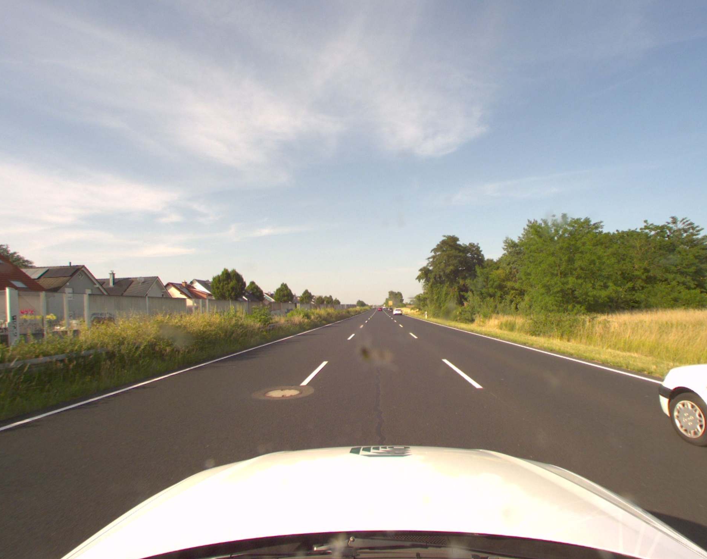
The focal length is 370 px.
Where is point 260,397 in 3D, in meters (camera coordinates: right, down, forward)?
(-1.62, 2.07, 6.45)

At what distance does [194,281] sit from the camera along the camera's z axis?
8128 cm

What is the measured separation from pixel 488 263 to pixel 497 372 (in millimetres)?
47456

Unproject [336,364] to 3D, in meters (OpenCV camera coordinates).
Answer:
(-0.45, 2.34, 10.04)

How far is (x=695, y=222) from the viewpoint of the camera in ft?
146

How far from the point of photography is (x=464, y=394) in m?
6.25

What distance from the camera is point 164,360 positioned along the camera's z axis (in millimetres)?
10319

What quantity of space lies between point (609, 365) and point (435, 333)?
12686mm

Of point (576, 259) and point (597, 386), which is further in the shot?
point (576, 259)

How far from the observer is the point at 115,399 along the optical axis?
674 centimetres

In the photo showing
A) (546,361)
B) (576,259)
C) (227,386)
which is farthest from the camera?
(576,259)

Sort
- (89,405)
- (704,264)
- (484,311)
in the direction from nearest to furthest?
(89,405)
(484,311)
(704,264)

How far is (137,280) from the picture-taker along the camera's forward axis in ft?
195

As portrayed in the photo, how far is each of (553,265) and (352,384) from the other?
93.5 feet

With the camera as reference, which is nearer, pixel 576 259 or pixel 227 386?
pixel 227 386

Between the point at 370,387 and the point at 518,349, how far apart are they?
7885 millimetres

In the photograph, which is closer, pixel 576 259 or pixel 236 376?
pixel 236 376

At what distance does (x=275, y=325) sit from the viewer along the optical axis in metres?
23.6

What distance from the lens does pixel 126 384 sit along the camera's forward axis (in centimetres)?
795

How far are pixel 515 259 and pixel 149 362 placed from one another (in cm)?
4630

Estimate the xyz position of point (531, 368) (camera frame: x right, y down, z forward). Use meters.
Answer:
(4.42, 2.18, 8.71)

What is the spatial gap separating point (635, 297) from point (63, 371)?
5079 cm

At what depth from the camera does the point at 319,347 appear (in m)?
15.2
